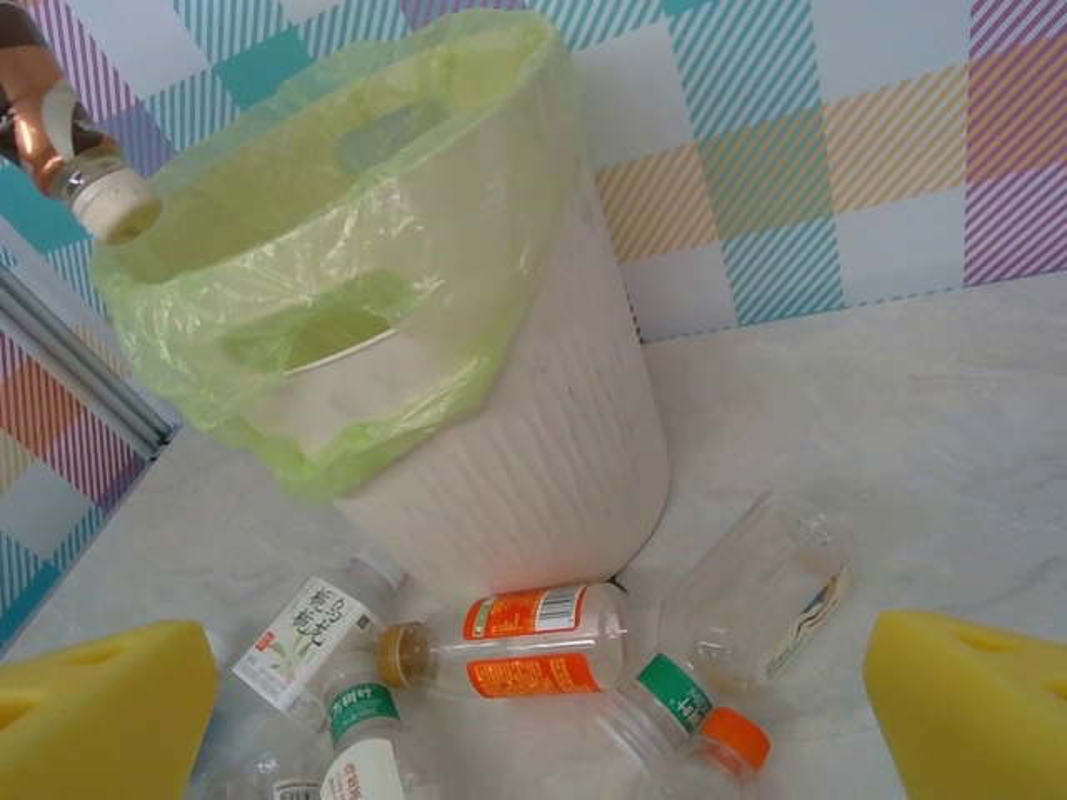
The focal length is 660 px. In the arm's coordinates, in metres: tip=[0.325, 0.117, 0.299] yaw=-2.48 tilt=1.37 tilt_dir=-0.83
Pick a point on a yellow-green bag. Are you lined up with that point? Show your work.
Yellow-green bag: pixel (334, 249)
Going straight down, the gripper lands: below the image
Offset right in the image: about -0.076 m
Offset up in the image: about 0.174 m
Image right, in the arm's axes = (cos(yaw), sin(yaw)) = (cos(-2.48), sin(-2.48)) = (-0.789, -0.614)
Image up, in the arm's axes = (-sin(yaw), cos(yaw)) = (0.614, -0.789)
Move = offset right * image right + offset up * image up = -0.076 * (-0.789, -0.614) + 0.174 * (0.614, -0.789) = (0.167, -0.091) m
Goal = tip + move = (0.325, 0.117) + (0.167, -0.091) = (0.492, 0.026) m
Distance to move = sqrt(0.167^2 + (-0.091)^2) = 0.190 m
Lined up (within 0.02 m)? 0.190 >= 0.02, so no
